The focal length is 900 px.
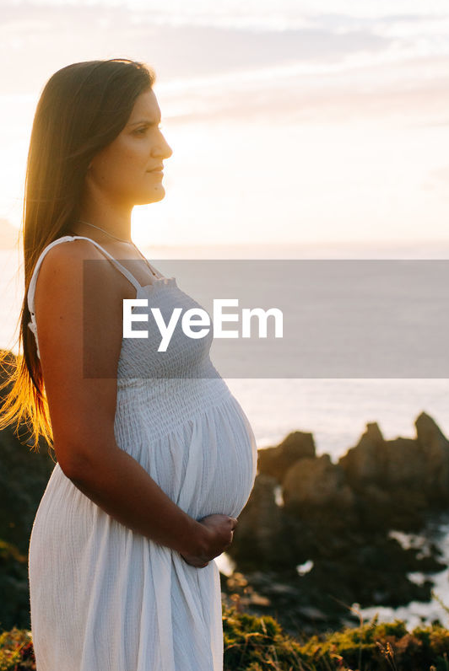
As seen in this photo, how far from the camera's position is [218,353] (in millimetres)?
72320

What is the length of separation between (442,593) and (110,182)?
87.7 feet

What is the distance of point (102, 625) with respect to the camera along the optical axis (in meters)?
2.47

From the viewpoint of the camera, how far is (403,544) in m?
32.3

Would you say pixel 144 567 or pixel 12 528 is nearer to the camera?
pixel 144 567

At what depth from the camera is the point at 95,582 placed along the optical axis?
8.14 feet

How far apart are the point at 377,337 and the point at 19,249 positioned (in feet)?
258

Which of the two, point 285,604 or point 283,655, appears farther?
point 285,604

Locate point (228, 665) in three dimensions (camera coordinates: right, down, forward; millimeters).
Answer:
(17, 1641, 4520)

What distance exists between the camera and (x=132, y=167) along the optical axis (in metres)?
2.58

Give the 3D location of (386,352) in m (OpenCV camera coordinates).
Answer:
(13.15, 1.40, 74.14)

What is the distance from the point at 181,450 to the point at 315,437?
160 feet

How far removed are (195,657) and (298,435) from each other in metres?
38.4

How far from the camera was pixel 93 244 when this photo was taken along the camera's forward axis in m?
2.40

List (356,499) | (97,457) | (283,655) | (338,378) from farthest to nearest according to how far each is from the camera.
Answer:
(338,378)
(356,499)
(283,655)
(97,457)

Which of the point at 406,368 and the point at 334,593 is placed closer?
the point at 334,593

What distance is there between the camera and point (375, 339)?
79.4m

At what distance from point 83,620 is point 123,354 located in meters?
0.76

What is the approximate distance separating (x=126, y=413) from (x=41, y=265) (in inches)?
18.8

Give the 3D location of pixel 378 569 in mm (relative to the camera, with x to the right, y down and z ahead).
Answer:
(4927, 7503, 29287)

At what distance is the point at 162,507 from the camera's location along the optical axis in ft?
7.82

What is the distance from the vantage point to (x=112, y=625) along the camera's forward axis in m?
2.47

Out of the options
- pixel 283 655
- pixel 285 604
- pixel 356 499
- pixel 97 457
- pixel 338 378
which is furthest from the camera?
pixel 338 378
